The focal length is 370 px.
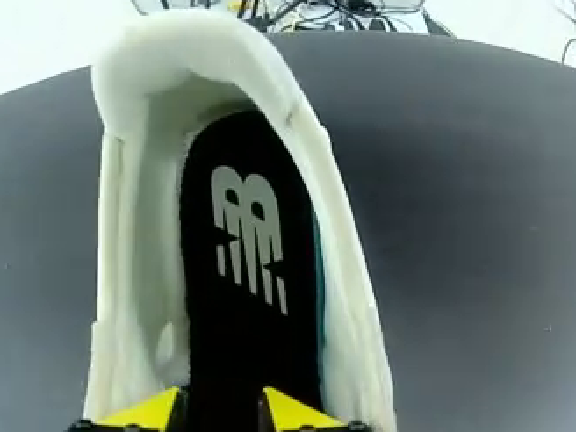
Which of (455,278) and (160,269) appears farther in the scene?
(455,278)

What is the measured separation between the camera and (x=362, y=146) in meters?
0.193

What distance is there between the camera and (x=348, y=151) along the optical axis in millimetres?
192

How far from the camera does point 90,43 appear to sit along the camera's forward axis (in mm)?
972

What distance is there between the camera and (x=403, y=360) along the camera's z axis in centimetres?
18.4

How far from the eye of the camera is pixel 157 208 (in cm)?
11.9

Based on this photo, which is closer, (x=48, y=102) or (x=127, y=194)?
(x=127, y=194)

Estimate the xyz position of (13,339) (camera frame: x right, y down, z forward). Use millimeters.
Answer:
(-170, 75, 176)

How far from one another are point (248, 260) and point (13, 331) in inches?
6.70

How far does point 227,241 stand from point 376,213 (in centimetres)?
9.0

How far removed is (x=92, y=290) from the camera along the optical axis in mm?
181

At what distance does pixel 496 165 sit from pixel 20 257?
29.2 centimetres

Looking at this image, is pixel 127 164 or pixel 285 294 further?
pixel 285 294

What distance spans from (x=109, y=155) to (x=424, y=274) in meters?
0.161

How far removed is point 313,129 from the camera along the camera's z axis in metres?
0.096

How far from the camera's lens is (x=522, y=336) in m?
0.188

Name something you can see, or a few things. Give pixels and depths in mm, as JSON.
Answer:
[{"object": "black insole", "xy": [250, 250], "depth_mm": 133}, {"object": "shoe", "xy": [130, 287], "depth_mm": 104}]

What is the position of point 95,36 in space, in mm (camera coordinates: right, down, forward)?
(-577, -604, 975)
